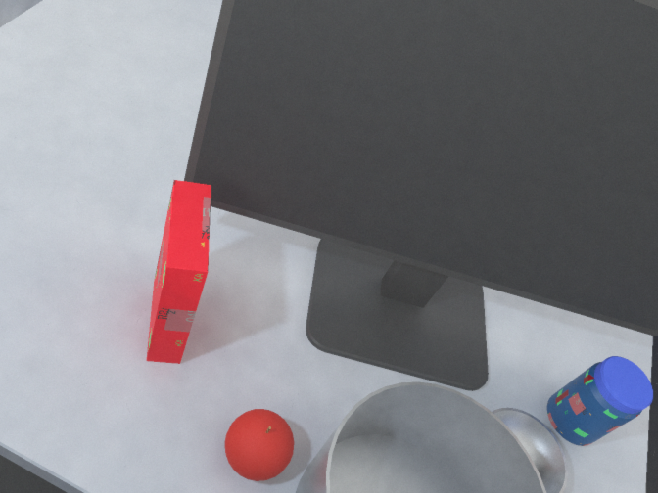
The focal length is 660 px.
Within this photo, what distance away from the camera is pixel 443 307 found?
0.803 meters

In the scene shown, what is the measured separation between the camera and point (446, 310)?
0.802m

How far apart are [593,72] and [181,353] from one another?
443mm

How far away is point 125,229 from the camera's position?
737mm

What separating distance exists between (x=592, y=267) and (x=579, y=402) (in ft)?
0.484

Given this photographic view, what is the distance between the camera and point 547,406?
76.6cm

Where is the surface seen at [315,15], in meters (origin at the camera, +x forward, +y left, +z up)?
(0.502, 0.010, 0.177)

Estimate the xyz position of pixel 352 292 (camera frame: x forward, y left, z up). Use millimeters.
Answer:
(773, -28, -55)

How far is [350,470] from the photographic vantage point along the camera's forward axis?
2.120ft

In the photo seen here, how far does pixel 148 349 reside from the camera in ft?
2.095

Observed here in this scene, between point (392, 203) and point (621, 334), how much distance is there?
1.416 ft

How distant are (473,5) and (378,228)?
0.838 ft

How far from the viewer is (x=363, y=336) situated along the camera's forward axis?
2.427 feet

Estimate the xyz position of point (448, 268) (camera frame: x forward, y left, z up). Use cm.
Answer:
(71.6, -12.9, -2.4)

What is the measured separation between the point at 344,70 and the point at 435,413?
13.05 inches

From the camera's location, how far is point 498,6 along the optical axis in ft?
1.588

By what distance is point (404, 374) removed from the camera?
73.9 cm
